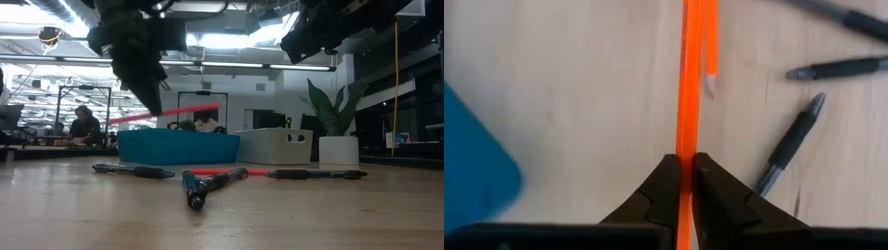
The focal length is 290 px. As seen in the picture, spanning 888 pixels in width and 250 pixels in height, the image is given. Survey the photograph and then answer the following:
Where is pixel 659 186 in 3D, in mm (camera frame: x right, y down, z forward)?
(-2, 16, 77)

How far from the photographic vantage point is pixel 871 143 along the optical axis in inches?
7.39

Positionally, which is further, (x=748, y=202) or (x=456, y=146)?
(x=456, y=146)

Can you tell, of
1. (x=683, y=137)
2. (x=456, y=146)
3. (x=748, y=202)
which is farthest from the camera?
(x=456, y=146)

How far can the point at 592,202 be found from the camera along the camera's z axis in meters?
0.18

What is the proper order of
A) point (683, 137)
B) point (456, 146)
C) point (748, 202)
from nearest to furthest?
point (748, 202), point (683, 137), point (456, 146)

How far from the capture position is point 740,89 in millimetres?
188

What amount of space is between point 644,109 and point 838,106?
12.4 cm

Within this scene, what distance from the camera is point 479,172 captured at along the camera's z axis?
176 mm

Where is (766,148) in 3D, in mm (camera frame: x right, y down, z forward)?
(63, 15, 186)

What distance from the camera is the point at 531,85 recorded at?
187 mm

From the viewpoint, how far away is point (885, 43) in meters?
0.19

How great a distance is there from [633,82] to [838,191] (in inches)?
5.75

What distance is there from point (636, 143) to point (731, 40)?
0.09 meters

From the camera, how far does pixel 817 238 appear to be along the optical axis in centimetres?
3.5

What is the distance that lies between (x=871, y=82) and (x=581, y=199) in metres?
0.20

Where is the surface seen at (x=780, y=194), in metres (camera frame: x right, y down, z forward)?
(0.071, 0.043, 0.185)

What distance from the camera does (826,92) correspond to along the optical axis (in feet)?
0.62

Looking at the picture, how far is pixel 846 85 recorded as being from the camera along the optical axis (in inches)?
7.44

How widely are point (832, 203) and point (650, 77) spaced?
138 millimetres

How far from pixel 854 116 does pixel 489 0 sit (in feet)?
0.82

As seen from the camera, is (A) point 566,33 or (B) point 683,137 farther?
(A) point 566,33

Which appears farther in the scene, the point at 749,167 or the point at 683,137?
the point at 749,167
